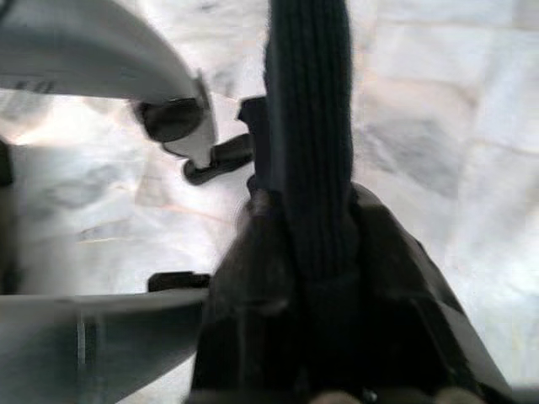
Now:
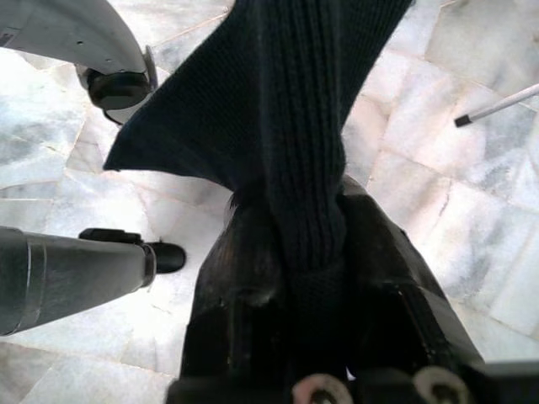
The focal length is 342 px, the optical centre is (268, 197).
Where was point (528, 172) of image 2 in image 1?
out of view
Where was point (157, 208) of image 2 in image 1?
[225, 237]
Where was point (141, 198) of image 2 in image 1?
[207, 228]
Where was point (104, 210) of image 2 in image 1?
[172, 244]
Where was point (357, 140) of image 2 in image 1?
[440, 136]
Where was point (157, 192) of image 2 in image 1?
[222, 220]
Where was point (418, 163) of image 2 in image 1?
[522, 152]
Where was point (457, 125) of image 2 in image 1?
out of view
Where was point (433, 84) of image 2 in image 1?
[529, 54]
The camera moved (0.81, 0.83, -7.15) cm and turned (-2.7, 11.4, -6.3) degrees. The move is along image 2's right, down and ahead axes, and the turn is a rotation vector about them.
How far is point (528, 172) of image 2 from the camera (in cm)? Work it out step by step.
Same point in image 1: out of view, so can't triangulate
Depth by eye ≈ 86.6 cm
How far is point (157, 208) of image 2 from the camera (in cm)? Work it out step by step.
Same point in image 1: (225, 237)
Lens distortion: small
Without the rotation = (225, 237) rotated by (2.7, -11.4, 6.3) degrees = (150, 213)
Disparity in x = 150 - 157 = -7 px, too small to triangulate
Depth by eye ≈ 77.4 cm
